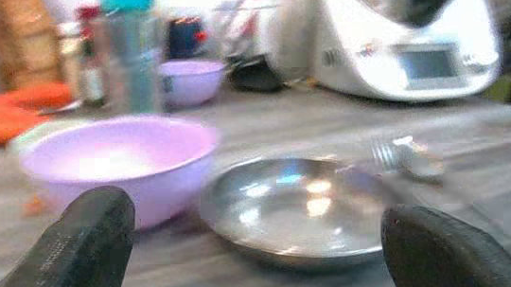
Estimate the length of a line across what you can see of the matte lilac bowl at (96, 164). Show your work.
Real size ~ 13.6 cm
Endpoints: (21, 155), (205, 179)
Apparent size = sqrt((205 - 21)**2 + (179 - 155)**2) = 186 px
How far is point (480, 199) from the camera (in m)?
0.34
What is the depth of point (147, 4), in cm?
51.0
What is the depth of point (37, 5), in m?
0.63
